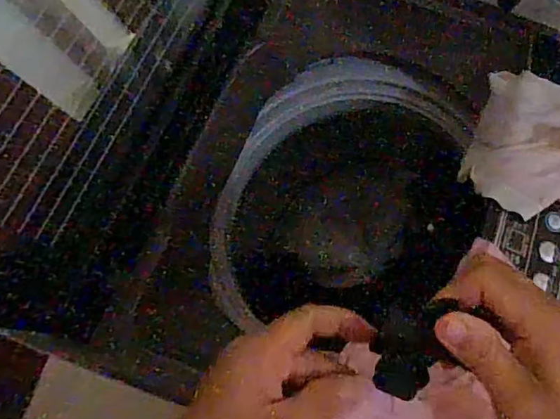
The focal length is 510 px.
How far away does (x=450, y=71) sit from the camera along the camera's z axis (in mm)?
557

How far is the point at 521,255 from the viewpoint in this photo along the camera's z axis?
1.526ft

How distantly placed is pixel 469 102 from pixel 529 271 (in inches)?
8.14

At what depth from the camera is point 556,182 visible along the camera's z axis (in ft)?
1.514

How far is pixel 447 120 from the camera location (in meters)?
0.576

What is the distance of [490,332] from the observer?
25.1 centimetres

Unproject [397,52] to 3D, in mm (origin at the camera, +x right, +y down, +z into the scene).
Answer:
(137, -185, 572)

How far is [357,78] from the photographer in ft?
1.949

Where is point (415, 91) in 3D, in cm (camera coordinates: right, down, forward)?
(16.1, -14.1, 58.3)

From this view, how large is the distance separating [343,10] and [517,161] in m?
0.258

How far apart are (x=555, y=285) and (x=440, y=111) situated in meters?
0.234

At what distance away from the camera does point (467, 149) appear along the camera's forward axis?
1.844 ft

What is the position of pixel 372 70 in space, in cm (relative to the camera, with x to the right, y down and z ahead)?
(10.9, -16.5, 58.8)

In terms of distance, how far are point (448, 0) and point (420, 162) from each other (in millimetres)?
191

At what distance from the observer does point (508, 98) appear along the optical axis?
1.649 ft

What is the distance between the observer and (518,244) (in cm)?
46.7
